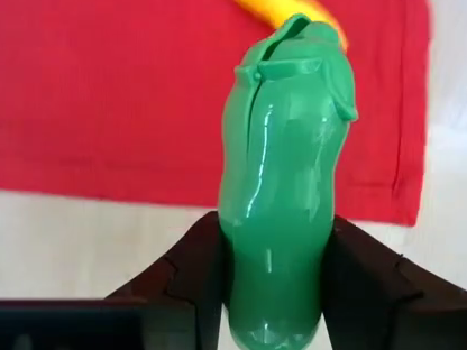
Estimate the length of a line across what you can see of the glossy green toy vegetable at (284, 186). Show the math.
Physical size ≈ 2.6 cm
Opposite edges: (222, 175), (334, 195)
Size in the image = √((334 - 222)² + (195 - 175)²) = 114 px
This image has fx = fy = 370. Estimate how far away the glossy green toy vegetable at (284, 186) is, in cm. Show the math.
Distance = focal length · physical size / size in the image = 370 · 2.6 / 114 = 8.4 cm
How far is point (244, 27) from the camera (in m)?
0.153
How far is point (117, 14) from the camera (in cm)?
14.4
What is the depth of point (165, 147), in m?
0.147
